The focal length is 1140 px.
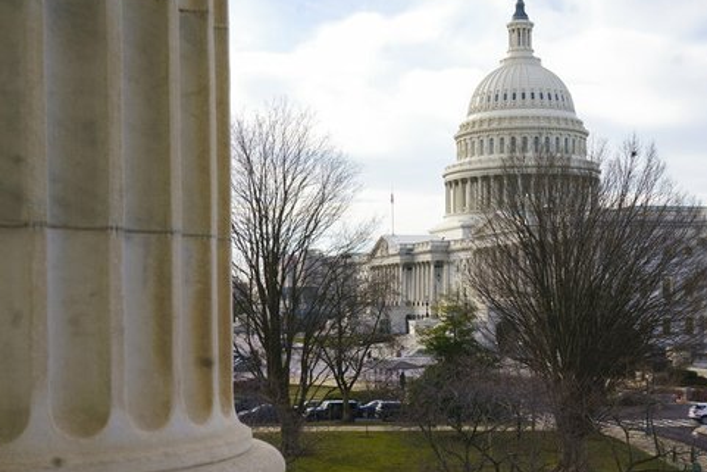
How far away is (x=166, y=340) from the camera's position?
513cm

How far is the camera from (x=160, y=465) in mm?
4935

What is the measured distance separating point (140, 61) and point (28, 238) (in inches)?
38.3

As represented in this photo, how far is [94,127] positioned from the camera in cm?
494

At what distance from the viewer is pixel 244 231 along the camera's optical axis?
4313 cm

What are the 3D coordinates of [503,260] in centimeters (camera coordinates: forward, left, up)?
(4821, -637, -106)

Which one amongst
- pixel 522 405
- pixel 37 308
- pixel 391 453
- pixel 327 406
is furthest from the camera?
pixel 327 406

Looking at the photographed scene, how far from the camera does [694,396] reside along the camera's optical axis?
220 feet

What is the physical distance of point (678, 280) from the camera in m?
49.1

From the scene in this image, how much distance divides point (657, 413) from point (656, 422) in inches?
194

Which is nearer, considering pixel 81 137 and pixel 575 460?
pixel 81 137

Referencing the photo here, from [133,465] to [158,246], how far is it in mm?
973

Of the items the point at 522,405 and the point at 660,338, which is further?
the point at 660,338

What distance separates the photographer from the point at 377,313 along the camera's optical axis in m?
58.1

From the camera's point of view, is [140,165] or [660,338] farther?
[660,338]

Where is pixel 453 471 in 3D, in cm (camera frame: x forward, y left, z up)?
(3430, -303, -712)

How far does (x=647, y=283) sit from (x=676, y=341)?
4.88 meters

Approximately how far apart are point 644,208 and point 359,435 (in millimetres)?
15973

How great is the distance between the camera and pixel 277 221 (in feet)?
142

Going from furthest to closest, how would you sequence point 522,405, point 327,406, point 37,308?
point 327,406 > point 522,405 > point 37,308

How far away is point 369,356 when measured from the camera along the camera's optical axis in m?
58.0

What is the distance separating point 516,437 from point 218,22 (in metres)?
25.8

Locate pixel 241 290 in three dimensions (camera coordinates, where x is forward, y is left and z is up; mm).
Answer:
(43628, 4269, -2084)
